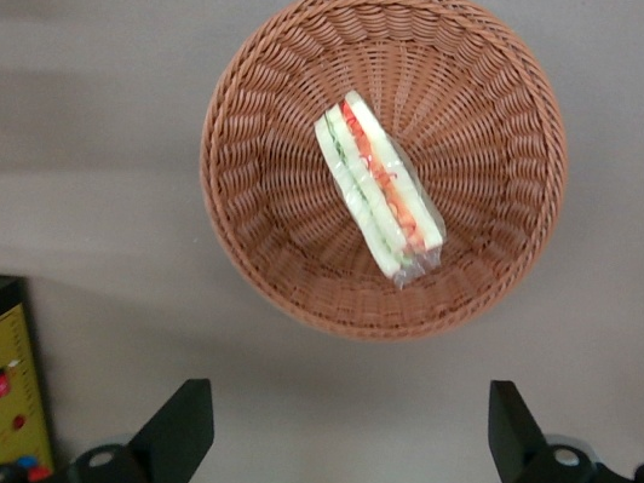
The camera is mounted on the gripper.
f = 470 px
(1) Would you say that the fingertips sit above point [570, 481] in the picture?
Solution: Yes
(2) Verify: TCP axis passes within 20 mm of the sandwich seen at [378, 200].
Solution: No
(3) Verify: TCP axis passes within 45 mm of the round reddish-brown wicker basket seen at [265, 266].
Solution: No
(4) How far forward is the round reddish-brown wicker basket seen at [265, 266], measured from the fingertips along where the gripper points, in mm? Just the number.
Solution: 254
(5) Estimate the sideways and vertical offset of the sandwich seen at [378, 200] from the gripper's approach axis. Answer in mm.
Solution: right by 5; up by 48
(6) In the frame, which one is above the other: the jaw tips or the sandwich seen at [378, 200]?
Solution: The sandwich seen at [378, 200]
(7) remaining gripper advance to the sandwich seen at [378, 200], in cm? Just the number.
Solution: 18.3
